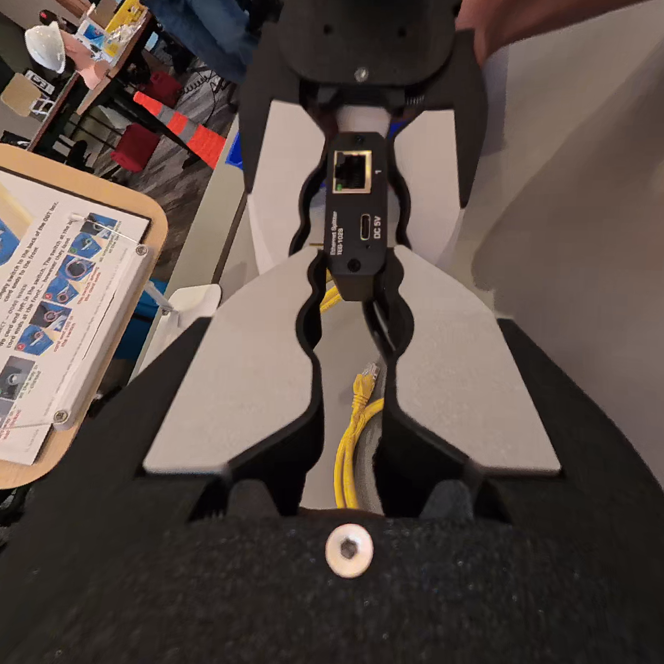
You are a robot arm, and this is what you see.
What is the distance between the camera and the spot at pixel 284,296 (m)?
0.102
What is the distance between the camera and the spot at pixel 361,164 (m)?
0.130
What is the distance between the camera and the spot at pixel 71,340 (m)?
0.445
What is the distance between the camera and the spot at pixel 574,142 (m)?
0.279
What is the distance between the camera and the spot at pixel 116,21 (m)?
2.459
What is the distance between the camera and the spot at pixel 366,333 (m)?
0.365
